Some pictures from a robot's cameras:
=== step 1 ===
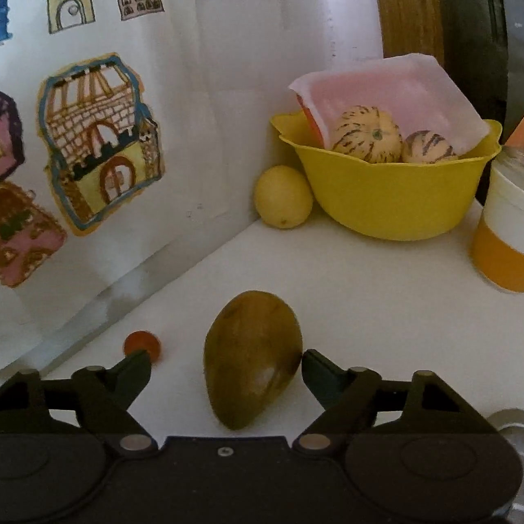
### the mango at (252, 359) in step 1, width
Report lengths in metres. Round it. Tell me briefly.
I'd estimate 0.06 m.

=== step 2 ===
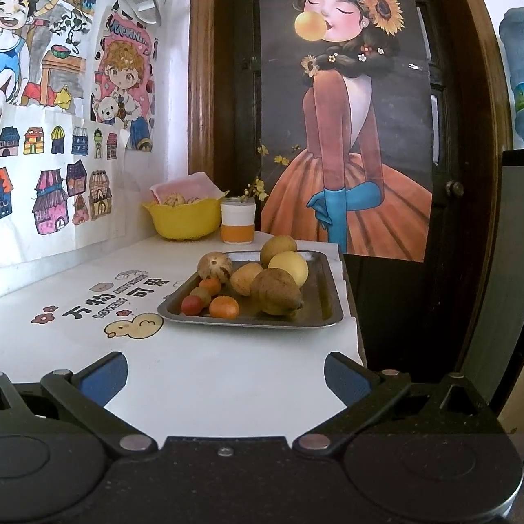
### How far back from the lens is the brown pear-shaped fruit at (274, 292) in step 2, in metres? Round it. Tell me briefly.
Around 0.32 m.

